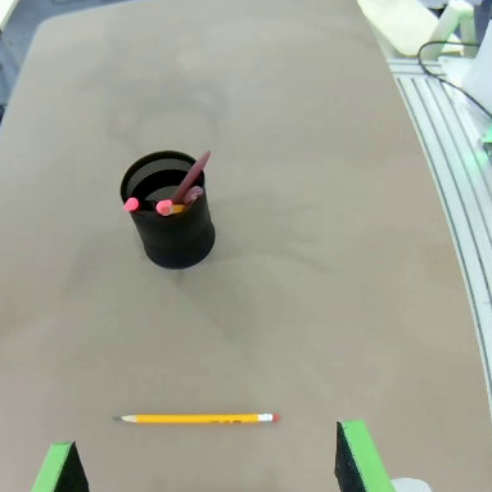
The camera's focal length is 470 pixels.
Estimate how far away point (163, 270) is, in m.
0.512
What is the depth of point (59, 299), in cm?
51.4
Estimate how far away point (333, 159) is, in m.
0.541
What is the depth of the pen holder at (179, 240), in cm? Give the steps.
Physical size ≈ 12.3 cm
Edges: (156, 153), (178, 267)
Size in the image = √((178 − 156)² + (267 − 153)²) = 116 px
Depth = focal length × physical size ÷ size in the image = 470 × 12.3 ÷ 116 = 49.8 cm
